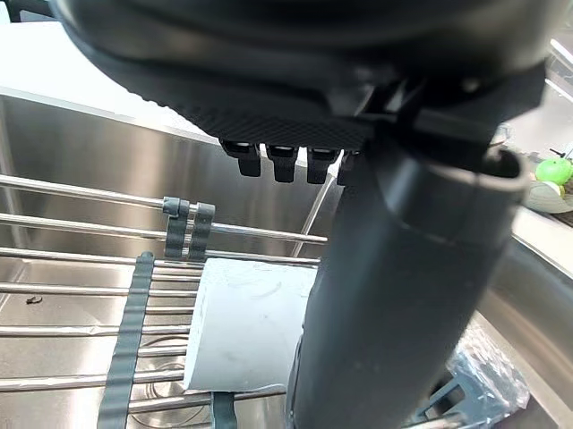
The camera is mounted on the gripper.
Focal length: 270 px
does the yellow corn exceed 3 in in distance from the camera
I can't spot any yellow corn.

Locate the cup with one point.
246,326

